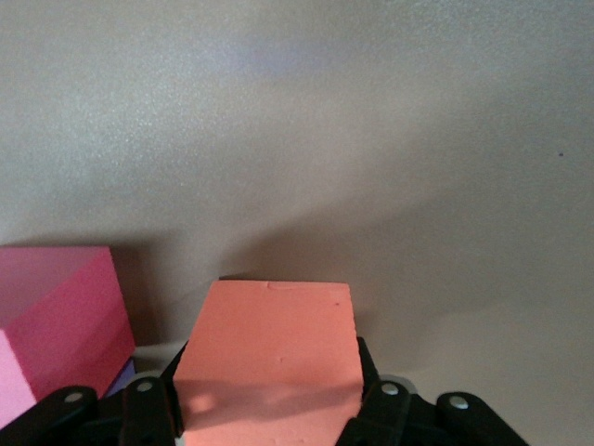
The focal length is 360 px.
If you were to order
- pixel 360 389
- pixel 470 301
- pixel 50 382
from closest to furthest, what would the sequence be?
pixel 360 389 → pixel 50 382 → pixel 470 301

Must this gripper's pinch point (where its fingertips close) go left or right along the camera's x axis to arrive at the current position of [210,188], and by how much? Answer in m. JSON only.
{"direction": "left", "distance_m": 0.027}

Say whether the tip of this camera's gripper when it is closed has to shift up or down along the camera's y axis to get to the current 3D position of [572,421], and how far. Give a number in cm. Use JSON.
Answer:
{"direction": "down", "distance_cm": 4.2}

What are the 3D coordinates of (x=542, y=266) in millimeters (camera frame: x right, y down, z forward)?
(106, 17, 156)

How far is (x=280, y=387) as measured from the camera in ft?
0.35

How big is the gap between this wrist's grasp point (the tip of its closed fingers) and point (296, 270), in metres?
0.04

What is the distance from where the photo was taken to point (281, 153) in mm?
143

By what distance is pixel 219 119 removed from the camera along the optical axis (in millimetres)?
139

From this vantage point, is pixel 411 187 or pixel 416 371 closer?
pixel 411 187

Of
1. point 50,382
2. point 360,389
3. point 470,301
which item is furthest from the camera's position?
point 470,301

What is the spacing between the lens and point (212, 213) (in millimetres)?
155

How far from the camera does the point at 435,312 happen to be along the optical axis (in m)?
0.17

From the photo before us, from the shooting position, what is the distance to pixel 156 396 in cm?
10.6

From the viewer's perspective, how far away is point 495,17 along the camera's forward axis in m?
0.12

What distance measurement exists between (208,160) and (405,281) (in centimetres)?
10.1

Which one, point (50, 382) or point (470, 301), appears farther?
point (470, 301)

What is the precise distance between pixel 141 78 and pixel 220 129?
0.03 m

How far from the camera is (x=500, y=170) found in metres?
0.14

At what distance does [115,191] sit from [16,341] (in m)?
0.07

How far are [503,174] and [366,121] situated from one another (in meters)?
0.06

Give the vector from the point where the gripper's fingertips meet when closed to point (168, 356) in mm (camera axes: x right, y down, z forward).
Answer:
(-60, 7, 27)

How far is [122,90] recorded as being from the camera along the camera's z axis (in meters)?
0.14

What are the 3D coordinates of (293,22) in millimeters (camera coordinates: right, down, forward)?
(-2, -71, 124)

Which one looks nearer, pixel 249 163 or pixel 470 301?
pixel 249 163

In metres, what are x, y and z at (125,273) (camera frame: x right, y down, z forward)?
(-0.083, 0.022, 0.171)

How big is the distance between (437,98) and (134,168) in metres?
0.12

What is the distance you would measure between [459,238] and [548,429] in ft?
0.44
